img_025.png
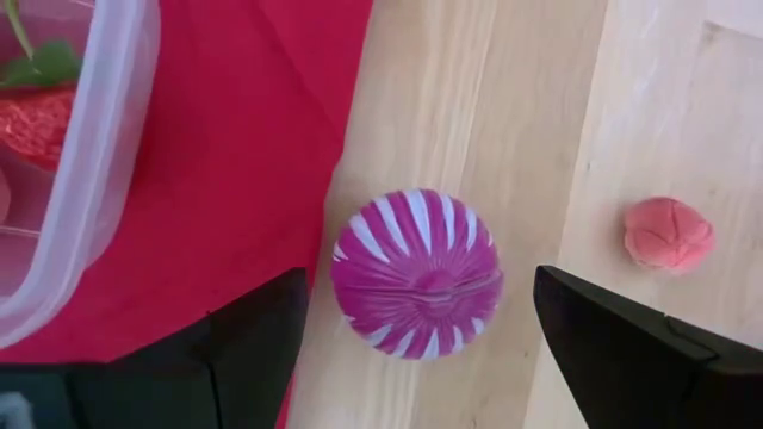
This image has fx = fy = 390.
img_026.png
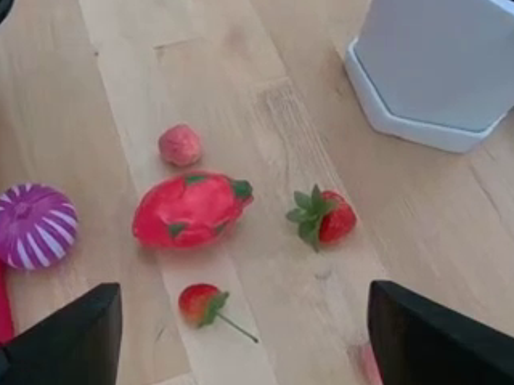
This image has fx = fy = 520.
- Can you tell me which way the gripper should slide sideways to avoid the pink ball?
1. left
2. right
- 2
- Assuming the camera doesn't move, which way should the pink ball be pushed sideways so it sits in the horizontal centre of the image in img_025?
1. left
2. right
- 1
